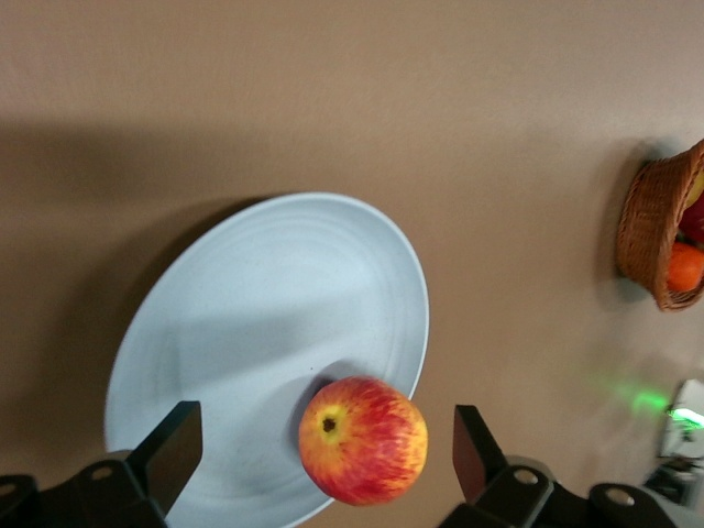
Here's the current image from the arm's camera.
(1) Report the point-to-point distance between pixel 98,235 and pixel 463,248.
A) 26.0 centimeters B) 38.5 centimeters C) 17.6 centimeters
Solution: A)
(2) is the camera less than 34 centimeters away from pixel 164,208
A) No B) Yes
Solution: B)
(3) At what distance from the camera does pixel 98,235 appear?
A) 36.2 centimeters B) 18.0 centimeters
Solution: B)
(4) What's the distance from my viewpoint to pixel 684,345?
A) 20.0 centimeters B) 59.0 centimeters C) 34.3 centimeters D) 101.3 centimeters
Solution: D)
(5) Compare the depth of pixel 371,453 and pixel 411,223. Which is farther?
A) pixel 371,453 B) pixel 411,223
Solution: B)
